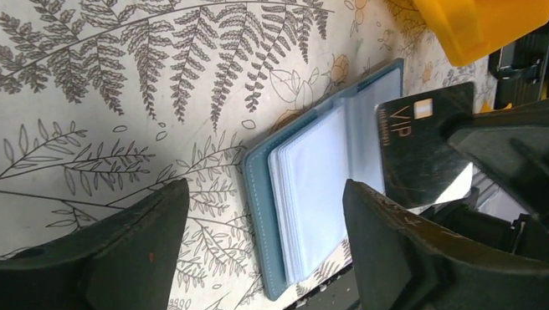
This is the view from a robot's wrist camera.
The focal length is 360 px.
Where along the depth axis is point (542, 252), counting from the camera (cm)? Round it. 39 cm
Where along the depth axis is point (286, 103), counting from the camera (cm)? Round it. 19 cm
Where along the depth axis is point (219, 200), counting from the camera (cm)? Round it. 17 cm
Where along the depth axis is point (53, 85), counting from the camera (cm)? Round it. 11 cm
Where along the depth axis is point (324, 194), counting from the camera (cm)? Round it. 22 cm
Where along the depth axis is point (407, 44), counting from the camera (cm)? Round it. 28 cm
